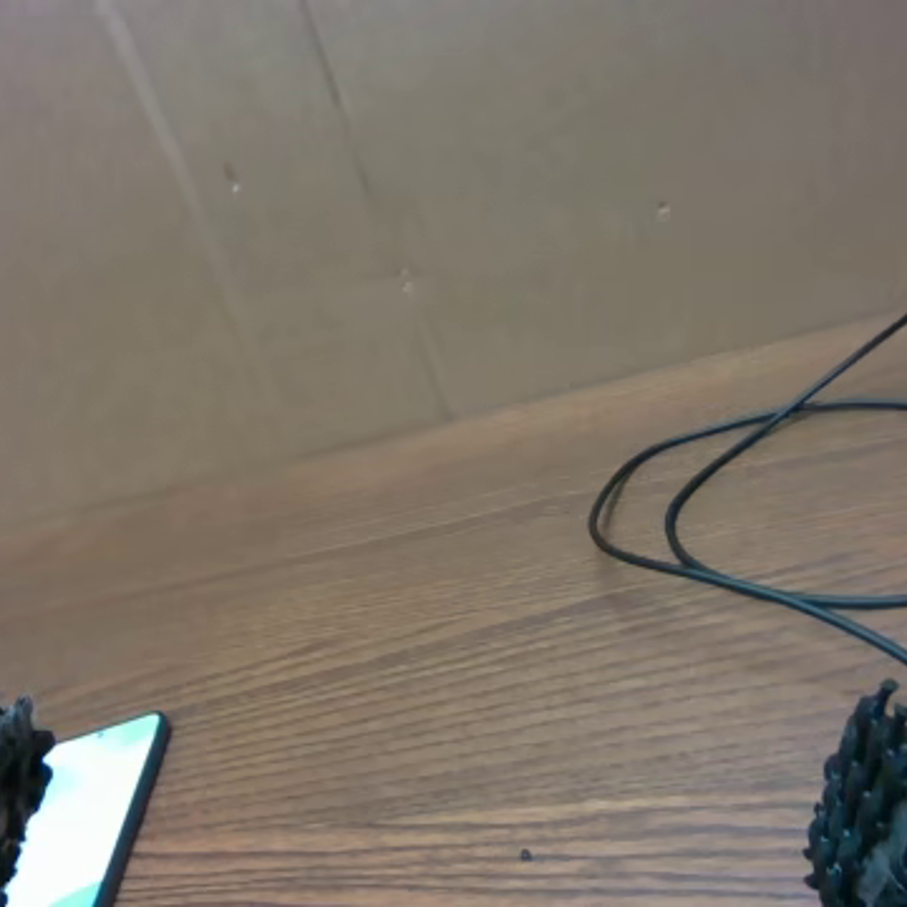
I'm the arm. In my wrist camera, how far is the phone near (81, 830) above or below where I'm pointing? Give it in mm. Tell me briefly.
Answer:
Move 240 mm down.
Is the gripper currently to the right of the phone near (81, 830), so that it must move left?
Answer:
yep
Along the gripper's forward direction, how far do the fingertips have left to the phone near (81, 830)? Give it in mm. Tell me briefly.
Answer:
Roughly 191 mm ahead of the tips.
